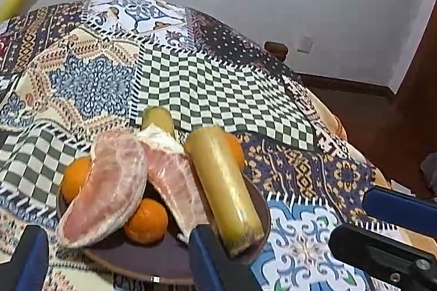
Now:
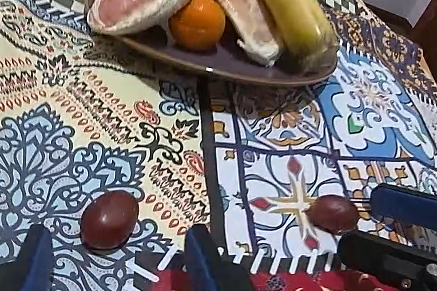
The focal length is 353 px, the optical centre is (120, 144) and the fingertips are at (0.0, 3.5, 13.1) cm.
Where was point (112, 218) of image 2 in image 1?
out of view
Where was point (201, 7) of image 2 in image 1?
[146, 213]
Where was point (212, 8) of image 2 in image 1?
[156, 211]
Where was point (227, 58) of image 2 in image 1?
[172, 245]
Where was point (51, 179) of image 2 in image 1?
out of view
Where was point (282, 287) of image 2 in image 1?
out of view
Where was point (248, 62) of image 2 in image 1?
[187, 250]
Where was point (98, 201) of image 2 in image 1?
out of view
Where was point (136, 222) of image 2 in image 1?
out of view
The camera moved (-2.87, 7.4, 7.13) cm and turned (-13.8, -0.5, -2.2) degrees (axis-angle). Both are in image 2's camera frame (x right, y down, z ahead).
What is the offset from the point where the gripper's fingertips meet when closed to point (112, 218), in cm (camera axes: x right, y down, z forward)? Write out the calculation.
In image 1: out of view, so can't triangulate
Depth ~ 13.2 cm
Right of the camera = (x - centre x) * depth / focal length = (112 - 120) * 13.2 / 353 = -0.3 cm
Down from the camera = (y - centre y) * depth / focal length = (218 - 144) * 13.2 / 353 = 2.8 cm
From the fingertips = (right, down, depth) - fingertips = (-0.3, 2.8, 13.2) - (0.0, 3.5, 13.1) = (-0.3, -0.7, 0.1) cm
Would closing now pinch that exact spot? yes
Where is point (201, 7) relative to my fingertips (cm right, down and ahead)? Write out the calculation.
In image 1: (146, 213)
Lens distortion: too large to triangulate
Depth ~ 20.3 cm
Right of the camera ~ 5.0 cm
Down from the camera ~ -8.5 cm
From the fingertips = (right, down, depth) - fingertips = (5.0, -8.5, 20.3) - (0.0, 3.5, 13.1) = (5.0, -12.0, 7.2) cm
Would closing now pinch that exact spot? no
